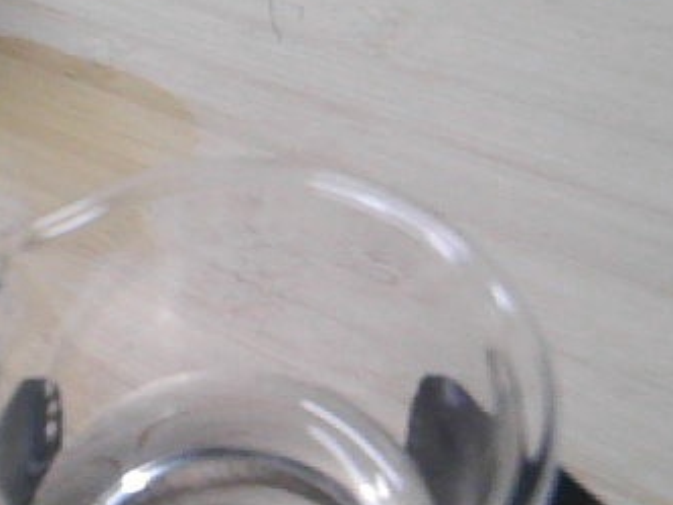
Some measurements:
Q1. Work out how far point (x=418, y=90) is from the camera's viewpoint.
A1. The camera sees point (x=418, y=90) at a depth of 205 mm.

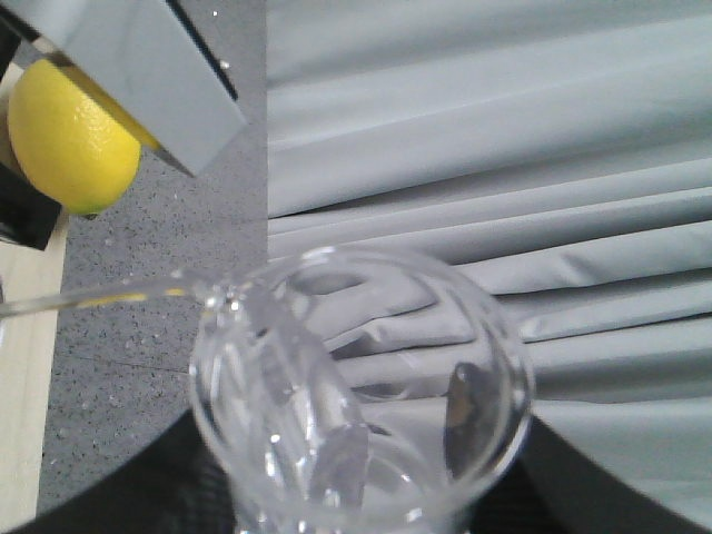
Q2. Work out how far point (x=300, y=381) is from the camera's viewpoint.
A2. The camera sees point (x=300, y=381) at a depth of 82 mm.

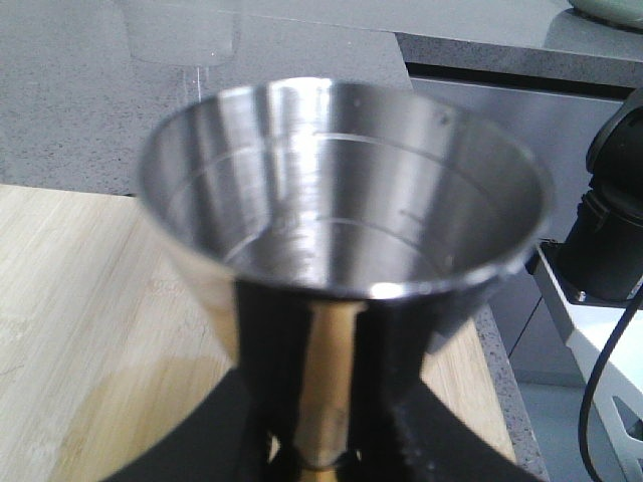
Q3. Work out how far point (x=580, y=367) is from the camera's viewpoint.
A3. The camera sees point (x=580, y=367) at a depth of 409 mm.

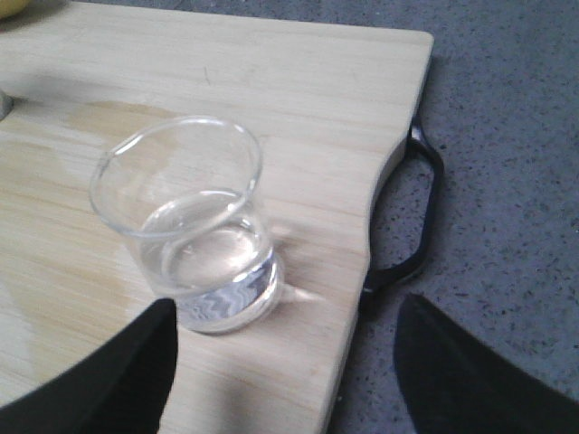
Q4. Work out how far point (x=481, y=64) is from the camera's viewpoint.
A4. The camera sees point (x=481, y=64) at a depth of 281 mm.

